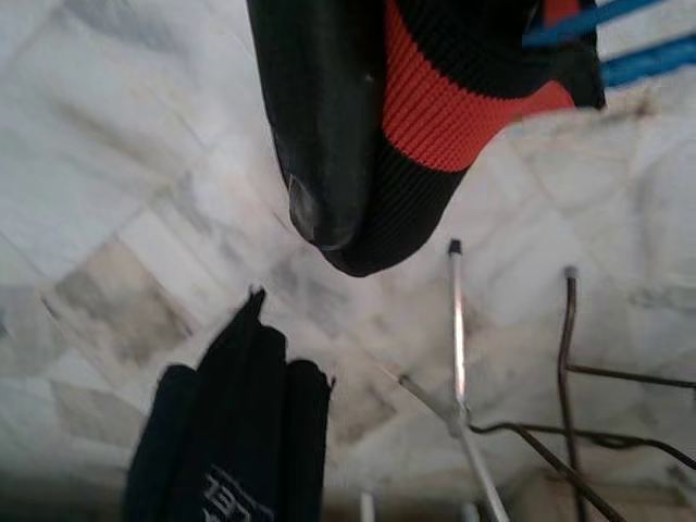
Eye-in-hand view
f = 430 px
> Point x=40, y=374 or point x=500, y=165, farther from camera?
point x=40, y=374
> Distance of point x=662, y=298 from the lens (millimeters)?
1054
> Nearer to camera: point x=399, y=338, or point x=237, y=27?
point x=237, y=27
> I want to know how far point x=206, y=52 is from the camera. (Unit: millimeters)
743
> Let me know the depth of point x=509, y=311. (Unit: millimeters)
1058
